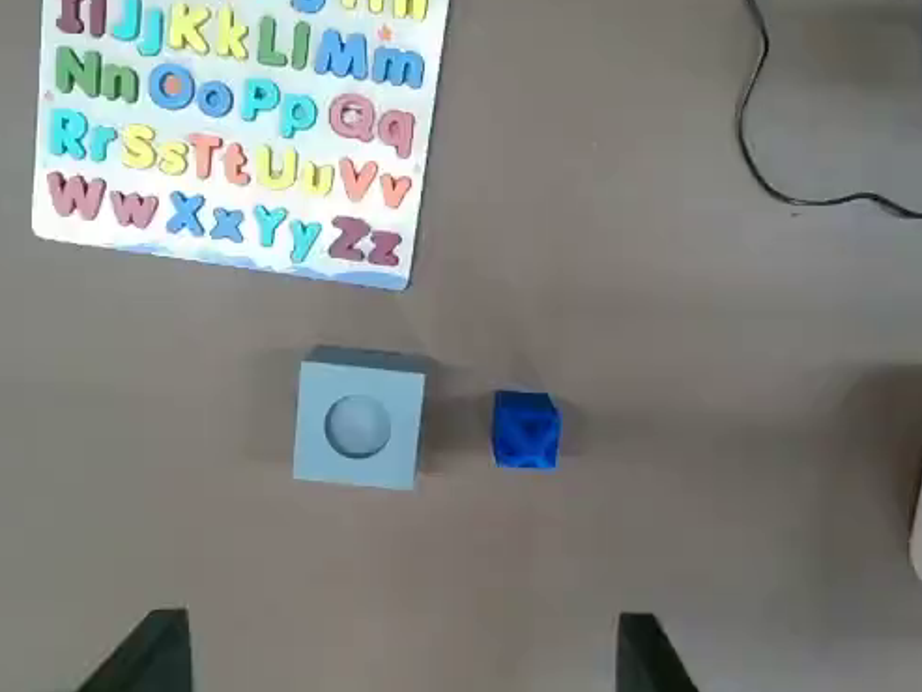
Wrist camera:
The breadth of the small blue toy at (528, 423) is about 5 centimeters.
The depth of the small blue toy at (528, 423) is 54 centimeters.
